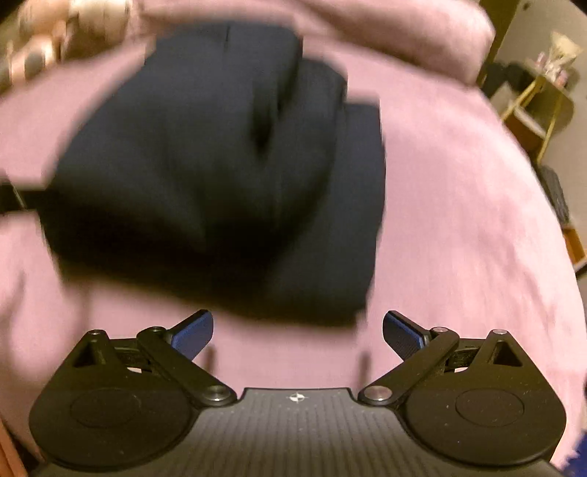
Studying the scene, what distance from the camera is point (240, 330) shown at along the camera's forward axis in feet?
0.54

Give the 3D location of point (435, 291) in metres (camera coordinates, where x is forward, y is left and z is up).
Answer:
(0.196, -0.109, -0.035)

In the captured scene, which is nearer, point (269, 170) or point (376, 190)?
point (269, 170)

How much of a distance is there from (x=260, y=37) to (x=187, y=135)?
167 millimetres

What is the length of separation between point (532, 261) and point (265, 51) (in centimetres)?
34.3

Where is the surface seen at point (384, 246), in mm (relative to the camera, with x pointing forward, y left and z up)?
(216, -70, 0)

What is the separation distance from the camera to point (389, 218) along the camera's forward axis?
23.4 cm

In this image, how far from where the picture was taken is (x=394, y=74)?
0.46m

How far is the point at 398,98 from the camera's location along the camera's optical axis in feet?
1.29

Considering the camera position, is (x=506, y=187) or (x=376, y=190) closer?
(x=376, y=190)

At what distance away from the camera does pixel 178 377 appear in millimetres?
62

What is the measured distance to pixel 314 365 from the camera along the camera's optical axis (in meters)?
0.16

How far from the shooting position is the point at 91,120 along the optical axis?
0.13 m

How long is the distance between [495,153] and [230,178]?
1.489 ft

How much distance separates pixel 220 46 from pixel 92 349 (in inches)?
9.45

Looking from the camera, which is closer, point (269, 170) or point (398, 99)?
point (269, 170)

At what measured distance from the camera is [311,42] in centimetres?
52.7

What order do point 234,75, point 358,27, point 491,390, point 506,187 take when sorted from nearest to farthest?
point 491,390, point 234,75, point 506,187, point 358,27

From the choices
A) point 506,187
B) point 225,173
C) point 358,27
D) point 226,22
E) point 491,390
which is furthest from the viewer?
point 358,27

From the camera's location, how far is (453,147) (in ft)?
1.08

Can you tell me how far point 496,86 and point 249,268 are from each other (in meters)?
2.42

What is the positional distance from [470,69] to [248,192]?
0.71m

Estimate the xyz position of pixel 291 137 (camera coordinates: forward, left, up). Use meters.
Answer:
(0.136, 0.003, 0.057)
